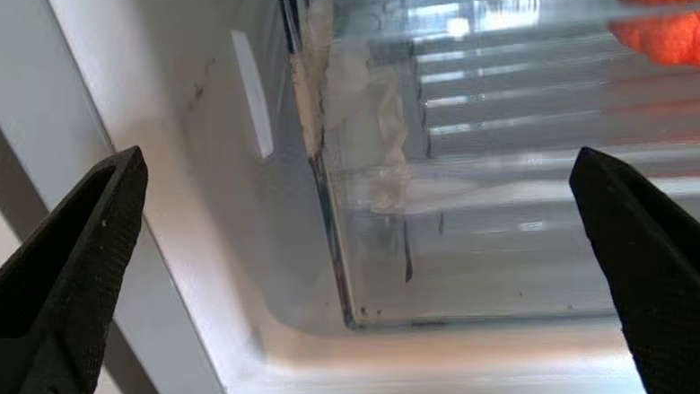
Q1. Which is nearer to the camera, would you say: the point at column 313, row 354 or the point at column 167, row 222?
A1. The point at column 167, row 222

Q2. Which is nearer to the camera, would you say: the point at column 156, row 166 or the point at column 350, row 387?
A2. The point at column 156, row 166

Q3. Which is nearer to the camera, would you say: the point at column 173, row 243 or the point at column 540, row 375?
A3. The point at column 173, row 243

Q4. Depth estimate for the point at column 169, row 224, please. Measure in centimeters. No need to be exact.
A4. 17 centimetres

Q5. The point at column 540, row 375 is how far from the point at column 169, row 224? Measure in centimeters. No need to be exact.
A5. 14 centimetres

Q6. how far the point at column 167, row 222 from the point at column 156, row 166
Measure in centimeters. No need to be exact.
A6. 2 centimetres

